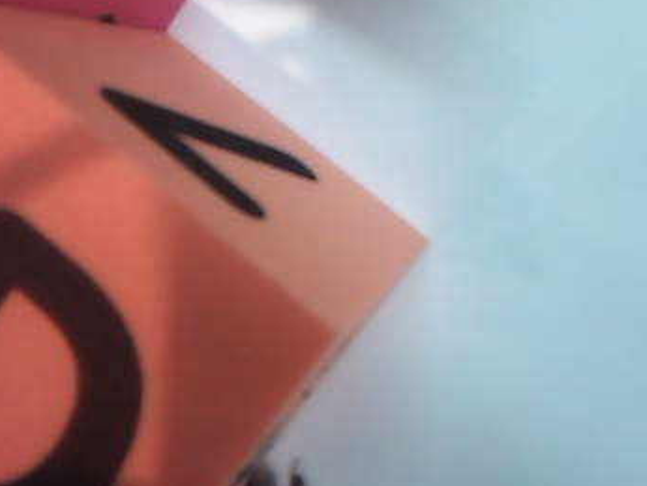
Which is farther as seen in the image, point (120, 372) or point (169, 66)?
point (169, 66)

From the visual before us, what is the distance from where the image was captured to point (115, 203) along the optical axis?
0.075 meters

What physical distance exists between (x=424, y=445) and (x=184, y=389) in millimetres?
60

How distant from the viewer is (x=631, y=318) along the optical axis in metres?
0.116

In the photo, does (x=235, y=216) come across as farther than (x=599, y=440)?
No

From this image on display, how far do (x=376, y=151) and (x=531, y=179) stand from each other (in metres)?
0.022

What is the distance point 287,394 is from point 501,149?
0.057m

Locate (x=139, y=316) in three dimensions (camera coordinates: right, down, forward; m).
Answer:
(-0.016, 0.006, 0.076)

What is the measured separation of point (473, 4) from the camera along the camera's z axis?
114mm

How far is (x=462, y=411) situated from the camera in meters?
0.125

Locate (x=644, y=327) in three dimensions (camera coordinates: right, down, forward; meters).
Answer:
(0.044, 0.011, 0.116)

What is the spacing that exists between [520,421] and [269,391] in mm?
59

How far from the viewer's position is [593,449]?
0.121m

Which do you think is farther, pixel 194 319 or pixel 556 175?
pixel 556 175

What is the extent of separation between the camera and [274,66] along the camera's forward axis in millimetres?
124

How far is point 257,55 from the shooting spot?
124 millimetres

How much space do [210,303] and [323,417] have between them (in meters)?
0.060

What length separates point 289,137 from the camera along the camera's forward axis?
0.119 meters

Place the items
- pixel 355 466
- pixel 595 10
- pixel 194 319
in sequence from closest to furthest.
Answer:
pixel 194 319 → pixel 595 10 → pixel 355 466

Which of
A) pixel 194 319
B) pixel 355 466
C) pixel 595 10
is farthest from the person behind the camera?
pixel 355 466

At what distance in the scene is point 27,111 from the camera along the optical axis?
77 millimetres

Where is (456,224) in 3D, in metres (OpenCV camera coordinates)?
(0.019, -0.003, 0.120)

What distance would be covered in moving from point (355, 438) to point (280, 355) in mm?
59
